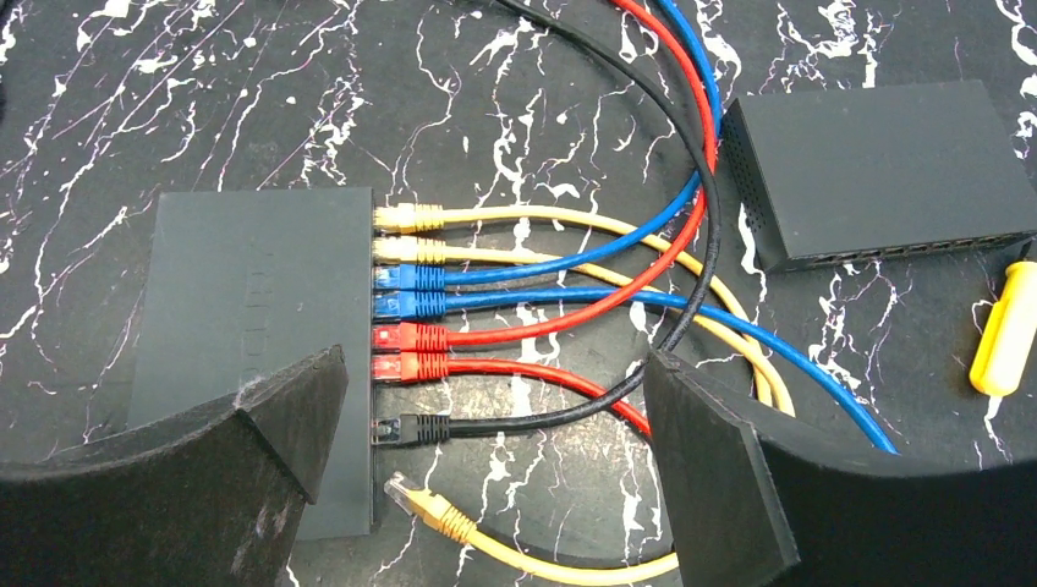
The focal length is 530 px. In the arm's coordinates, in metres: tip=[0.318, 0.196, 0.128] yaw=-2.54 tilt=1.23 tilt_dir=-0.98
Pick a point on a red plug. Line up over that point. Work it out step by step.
Red plug: at (405, 367)
Where the gripper would land: (488, 413)
Offset right in the image: about -0.038 m
Offset up in the image: about 0.020 m
Image right, in the arm's axes = (cos(yaw), sin(yaw)) = (cos(-2.54), sin(-2.54)) = (-0.824, -0.566)
Image up, in the arm's axes = (-sin(yaw), cos(yaw)) = (0.566, -0.824)
Move = offset right * image right + offset up * image up = -0.038 * (-0.824, -0.566) + 0.020 * (0.566, -0.824) = (0.043, 0.005) m
Goal = tip + move = (0.318, 0.196) + (0.043, 0.005) = (0.361, 0.201) m
Distance to move = sqrt(0.043^2 + 0.005^2) = 0.043 m
Lined up already (within 0.02 m)? 0.043 >= 0.02, so no
